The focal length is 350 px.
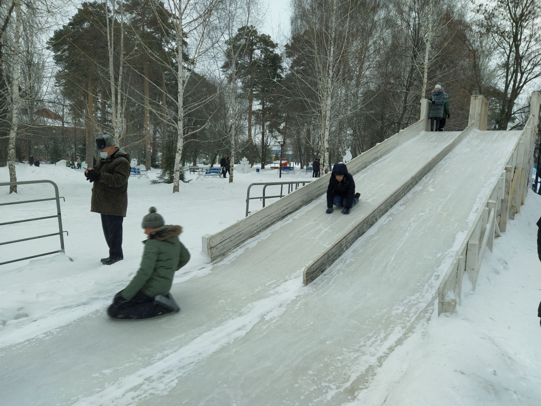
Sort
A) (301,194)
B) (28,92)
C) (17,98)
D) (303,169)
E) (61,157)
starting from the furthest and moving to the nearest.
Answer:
(61,157), (303,169), (28,92), (17,98), (301,194)

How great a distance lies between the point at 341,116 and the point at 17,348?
15820mm

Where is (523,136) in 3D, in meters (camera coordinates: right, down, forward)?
(6.51, -1.71, 8.98)

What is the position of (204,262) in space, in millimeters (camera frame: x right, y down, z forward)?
(-922, 835, 4914)

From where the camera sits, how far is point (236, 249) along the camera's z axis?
5.34 metres

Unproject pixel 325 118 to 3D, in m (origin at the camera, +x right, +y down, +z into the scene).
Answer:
(2.40, -3.69, 15.29)

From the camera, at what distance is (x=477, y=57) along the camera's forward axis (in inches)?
840

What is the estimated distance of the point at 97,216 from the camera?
891 centimetres

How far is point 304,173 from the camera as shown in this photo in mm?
30078

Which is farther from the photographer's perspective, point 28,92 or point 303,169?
point 303,169

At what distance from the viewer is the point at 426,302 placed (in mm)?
3729

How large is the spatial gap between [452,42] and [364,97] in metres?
5.80

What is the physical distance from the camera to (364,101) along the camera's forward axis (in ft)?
77.2

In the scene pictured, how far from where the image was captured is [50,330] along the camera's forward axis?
3092mm

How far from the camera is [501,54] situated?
20484mm

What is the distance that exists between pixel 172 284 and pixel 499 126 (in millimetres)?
22380

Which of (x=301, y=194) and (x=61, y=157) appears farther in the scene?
(x=61, y=157)

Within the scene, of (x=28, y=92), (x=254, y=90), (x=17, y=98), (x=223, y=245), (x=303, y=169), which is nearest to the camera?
(x=223, y=245)

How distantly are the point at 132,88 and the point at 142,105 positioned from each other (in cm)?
88

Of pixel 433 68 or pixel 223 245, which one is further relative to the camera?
pixel 433 68

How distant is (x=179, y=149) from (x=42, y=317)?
1098 cm

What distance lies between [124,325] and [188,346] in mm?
720

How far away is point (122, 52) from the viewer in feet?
48.8
